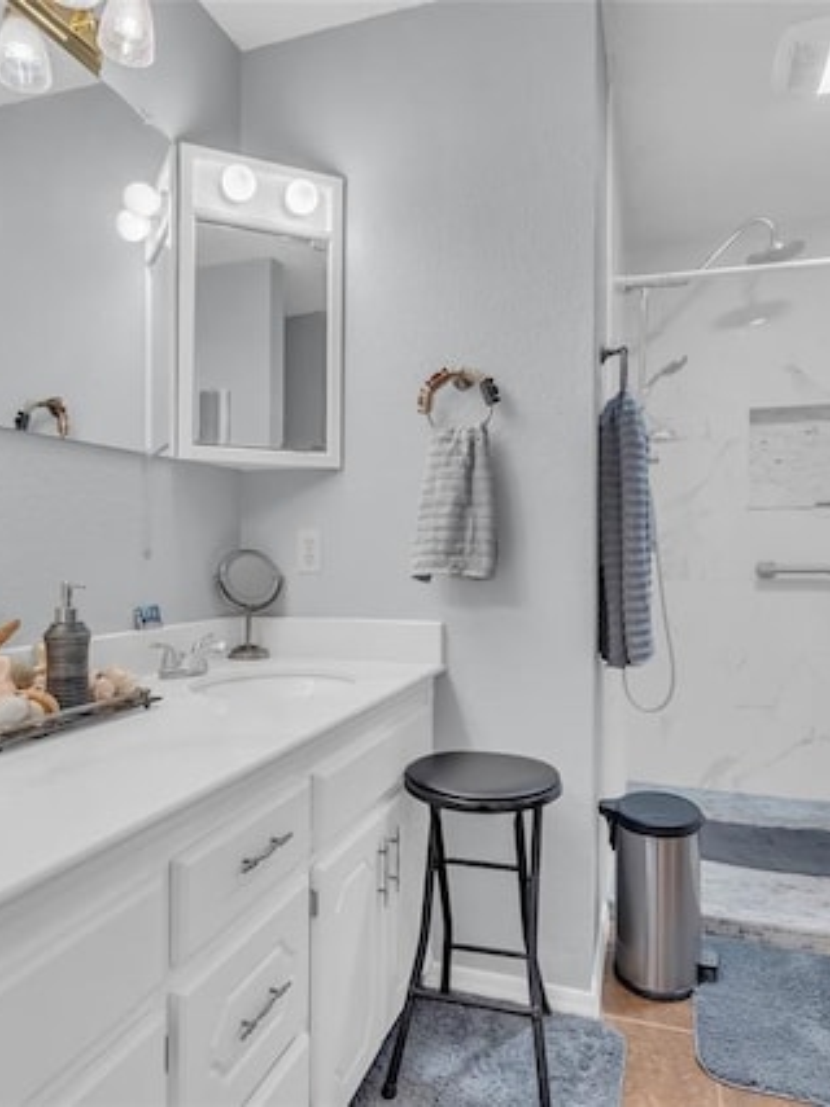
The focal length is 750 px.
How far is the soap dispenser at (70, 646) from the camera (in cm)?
124.7
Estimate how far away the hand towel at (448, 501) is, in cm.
178.3
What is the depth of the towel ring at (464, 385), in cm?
186.7
